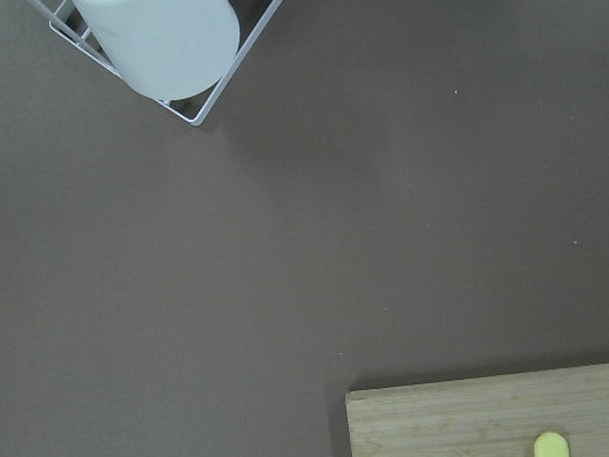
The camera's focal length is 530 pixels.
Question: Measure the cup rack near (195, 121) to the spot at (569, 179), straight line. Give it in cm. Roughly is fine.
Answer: Approx. 27 centimeters

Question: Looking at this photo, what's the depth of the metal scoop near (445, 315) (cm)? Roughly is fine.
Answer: No metal scoop in view

